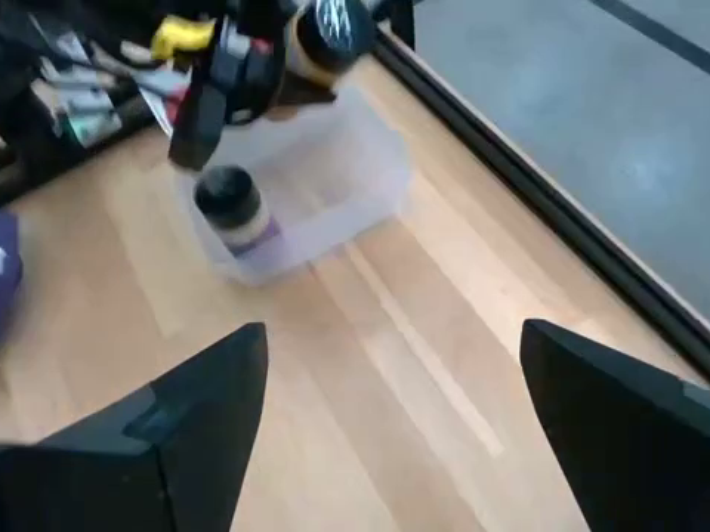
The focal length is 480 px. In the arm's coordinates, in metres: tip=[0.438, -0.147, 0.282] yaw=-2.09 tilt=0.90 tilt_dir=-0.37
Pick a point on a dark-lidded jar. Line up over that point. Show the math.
Dark-lidded jar: pixel (231, 200)
Spot straight below the gripper: (427, 479)
Offset right in the picture ≈ -0.123 m
Offset up in the picture ≈ 0.174 m
Picture right, in the arm's axes = (cos(yaw), sin(yaw)) = (cos(-2.09), sin(-2.09)) = (-0.496, -0.868)
Picture up, in the arm's axes = (-sin(yaw), cos(yaw)) = (0.868, -0.496)
Move = offset right × picture right + offset up × picture up = -0.123 × (-0.496, -0.868) + 0.174 × (0.868, -0.496) = (0.212, 0.020) m
Target = tip + move = (0.438, -0.147) + (0.212, 0.020) = (0.650, -0.127) m
Distance to move = √(0.212² + 0.020²) = 0.213 m
Lined up to begin with (within 0.02 m)? 0.213 ≥ 0.02, so no
